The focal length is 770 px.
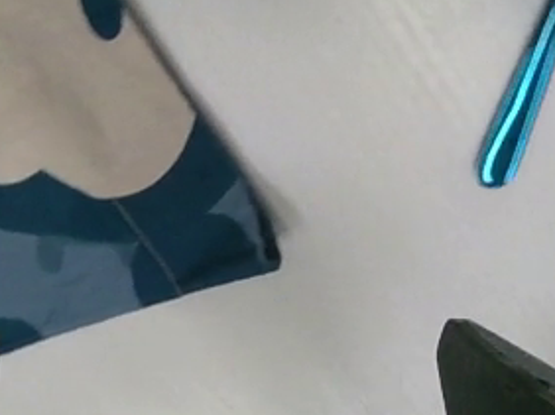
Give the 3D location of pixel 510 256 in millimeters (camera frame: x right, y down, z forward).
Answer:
(75, 16, 252)

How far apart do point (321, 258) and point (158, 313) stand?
76 millimetres

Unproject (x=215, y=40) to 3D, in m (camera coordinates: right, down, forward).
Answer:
(-0.018, -0.049, 0.228)

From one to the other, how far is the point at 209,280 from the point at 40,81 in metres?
0.091

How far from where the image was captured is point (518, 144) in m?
0.226

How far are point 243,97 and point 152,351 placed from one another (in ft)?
0.427

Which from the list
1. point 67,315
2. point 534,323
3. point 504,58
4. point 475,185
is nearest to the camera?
point 504,58

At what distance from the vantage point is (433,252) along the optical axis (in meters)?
0.257

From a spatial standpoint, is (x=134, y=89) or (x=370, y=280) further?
(x=370, y=280)

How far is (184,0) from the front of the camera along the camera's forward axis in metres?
0.222

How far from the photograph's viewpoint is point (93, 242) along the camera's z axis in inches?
11.22

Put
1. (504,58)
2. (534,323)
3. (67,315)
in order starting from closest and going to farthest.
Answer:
1. (504,58)
2. (534,323)
3. (67,315)

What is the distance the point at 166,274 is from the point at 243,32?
10.2 cm

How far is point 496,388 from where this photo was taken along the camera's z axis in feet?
0.393

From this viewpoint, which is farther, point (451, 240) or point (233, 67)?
point (451, 240)

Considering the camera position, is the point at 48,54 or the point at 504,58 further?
the point at 48,54

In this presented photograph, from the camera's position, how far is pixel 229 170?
253 millimetres

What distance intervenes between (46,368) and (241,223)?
13.9 centimetres

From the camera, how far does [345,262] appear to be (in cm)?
26.7

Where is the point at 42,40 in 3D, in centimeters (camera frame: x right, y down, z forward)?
(-7.4, -5.2, 23.9)

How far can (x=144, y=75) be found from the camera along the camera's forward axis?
0.238m

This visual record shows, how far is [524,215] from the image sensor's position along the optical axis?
24.1 centimetres

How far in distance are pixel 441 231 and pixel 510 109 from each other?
4.9 centimetres
